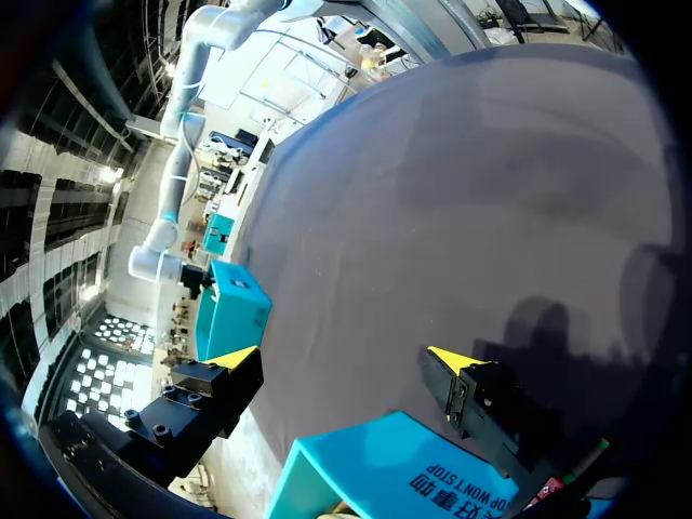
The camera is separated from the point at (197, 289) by 0.661 meters.
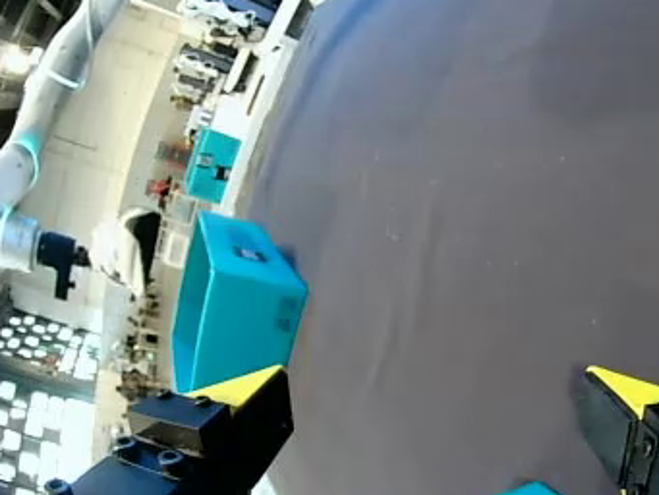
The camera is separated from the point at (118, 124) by 6.680 meters.
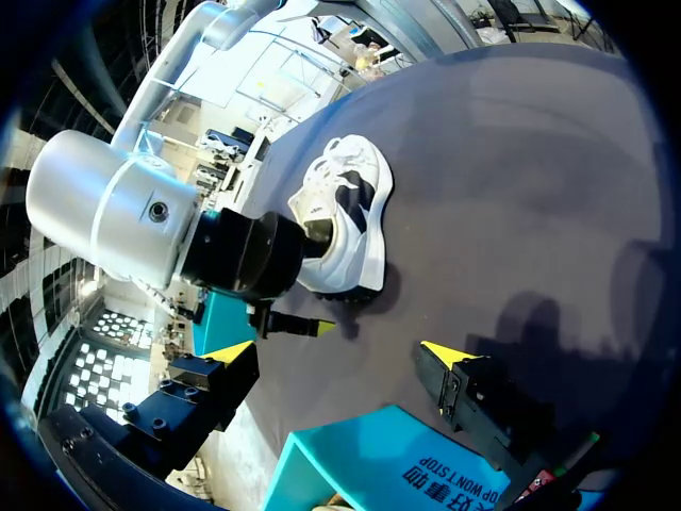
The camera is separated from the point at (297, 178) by 0.623 meters.
